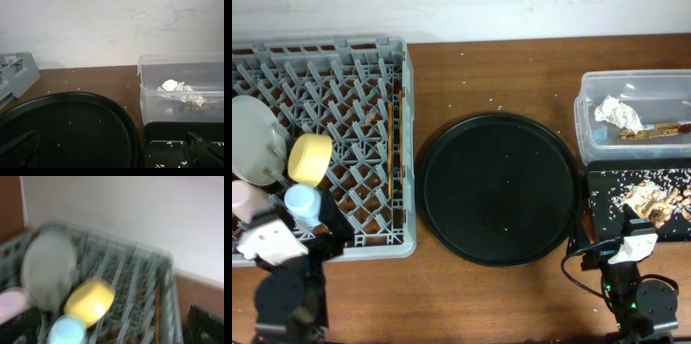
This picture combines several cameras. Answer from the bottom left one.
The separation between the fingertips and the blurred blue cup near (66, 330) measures 7.6 inches.
